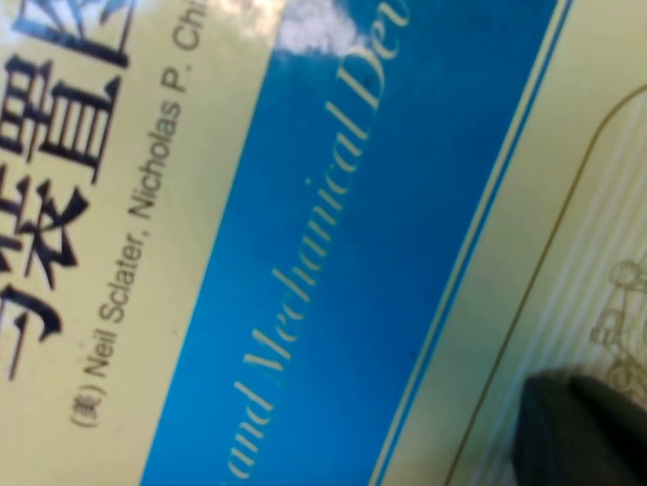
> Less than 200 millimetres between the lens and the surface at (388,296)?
Yes
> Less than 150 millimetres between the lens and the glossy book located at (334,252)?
Yes
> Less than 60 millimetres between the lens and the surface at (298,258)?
No
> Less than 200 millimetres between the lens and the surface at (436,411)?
Yes
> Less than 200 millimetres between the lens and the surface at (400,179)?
Yes
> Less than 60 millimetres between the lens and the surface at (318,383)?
No
